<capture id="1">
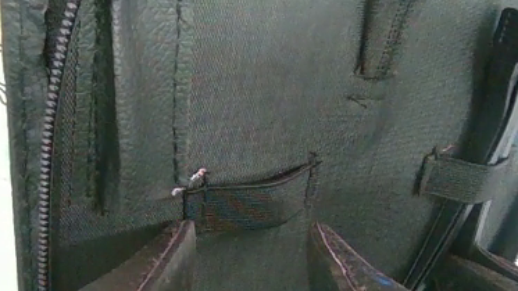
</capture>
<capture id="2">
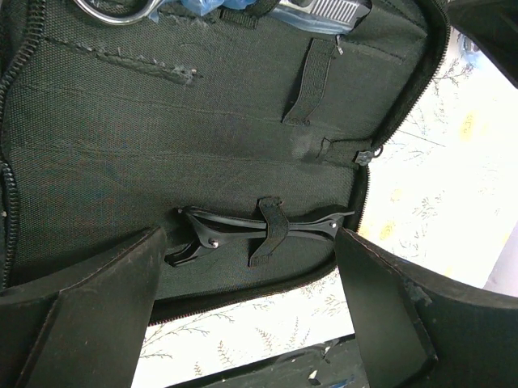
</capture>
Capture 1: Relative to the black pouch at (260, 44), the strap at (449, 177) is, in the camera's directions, 66 mm to the right, 34 mm down and 51 mm forward.
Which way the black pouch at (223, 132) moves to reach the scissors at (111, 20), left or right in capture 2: left.
